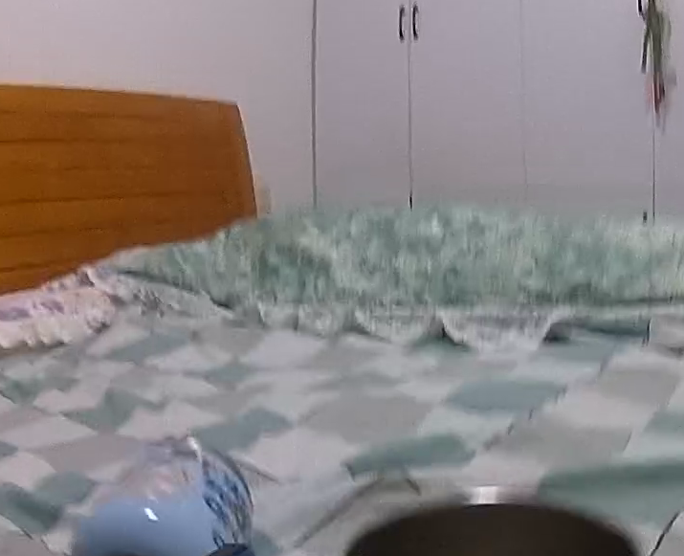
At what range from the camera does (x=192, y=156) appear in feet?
7.214

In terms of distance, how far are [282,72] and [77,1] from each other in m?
0.937

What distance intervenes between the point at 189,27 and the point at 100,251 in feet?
2.813

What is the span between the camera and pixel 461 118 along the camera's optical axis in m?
2.411

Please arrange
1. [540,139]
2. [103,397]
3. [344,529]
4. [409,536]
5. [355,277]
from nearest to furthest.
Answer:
[409,536] → [344,529] → [103,397] → [355,277] → [540,139]

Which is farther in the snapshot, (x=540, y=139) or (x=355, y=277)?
(x=540, y=139)

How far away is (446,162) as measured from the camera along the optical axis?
97.06 inches

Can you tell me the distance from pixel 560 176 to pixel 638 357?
4.921 feet

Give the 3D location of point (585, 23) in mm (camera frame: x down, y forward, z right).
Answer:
(-850, 2121, 744)

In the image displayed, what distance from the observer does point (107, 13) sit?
1993 mm

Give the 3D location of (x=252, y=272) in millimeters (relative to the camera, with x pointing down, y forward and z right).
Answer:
(-14, 1441, -183)

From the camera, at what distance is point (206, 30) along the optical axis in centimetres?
232.7

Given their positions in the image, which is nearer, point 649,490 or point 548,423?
point 649,490

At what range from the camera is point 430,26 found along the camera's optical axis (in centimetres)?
246.3

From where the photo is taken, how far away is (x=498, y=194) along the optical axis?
7.718ft

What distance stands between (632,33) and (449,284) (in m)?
1.376

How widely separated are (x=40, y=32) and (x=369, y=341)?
144.1 cm

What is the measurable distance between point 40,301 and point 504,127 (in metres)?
1.600

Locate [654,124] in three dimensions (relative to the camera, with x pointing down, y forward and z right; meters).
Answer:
(-0.498, 2.017, 0.934)

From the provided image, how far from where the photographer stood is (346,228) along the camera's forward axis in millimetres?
1449

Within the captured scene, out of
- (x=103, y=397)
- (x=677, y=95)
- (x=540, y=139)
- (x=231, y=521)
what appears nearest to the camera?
(x=231, y=521)

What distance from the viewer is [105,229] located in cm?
189.2

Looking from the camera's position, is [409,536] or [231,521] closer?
[409,536]
